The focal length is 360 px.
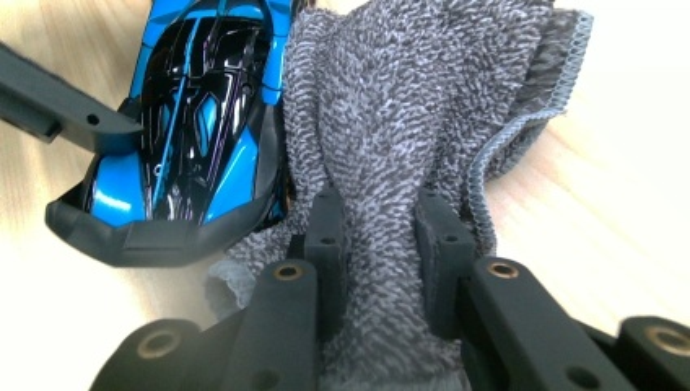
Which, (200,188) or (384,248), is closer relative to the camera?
(384,248)

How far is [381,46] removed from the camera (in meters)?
0.085

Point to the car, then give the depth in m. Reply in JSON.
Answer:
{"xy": [196, 105], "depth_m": 0.114}

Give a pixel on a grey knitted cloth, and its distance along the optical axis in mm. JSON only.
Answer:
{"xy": [407, 105], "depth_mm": 83}

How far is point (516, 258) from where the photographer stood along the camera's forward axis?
116 mm

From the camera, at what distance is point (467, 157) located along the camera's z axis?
0.089 metres

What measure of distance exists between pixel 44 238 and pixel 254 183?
9.9 cm

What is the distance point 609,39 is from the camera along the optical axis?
147mm

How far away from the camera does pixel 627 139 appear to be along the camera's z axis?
0.423 feet

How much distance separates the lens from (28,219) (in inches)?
5.55

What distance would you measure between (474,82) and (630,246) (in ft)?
0.264

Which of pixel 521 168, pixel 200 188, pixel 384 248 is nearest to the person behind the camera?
pixel 384 248

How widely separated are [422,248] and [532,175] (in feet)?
0.255

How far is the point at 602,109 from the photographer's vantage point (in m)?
0.134

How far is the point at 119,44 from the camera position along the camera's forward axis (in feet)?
0.576

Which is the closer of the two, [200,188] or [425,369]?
[425,369]

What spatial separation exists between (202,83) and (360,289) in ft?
0.284

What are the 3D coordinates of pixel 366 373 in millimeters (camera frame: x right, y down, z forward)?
(4, 32, 63)

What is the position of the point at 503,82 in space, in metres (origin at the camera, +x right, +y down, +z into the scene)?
(0.040, -0.028, 0.088)
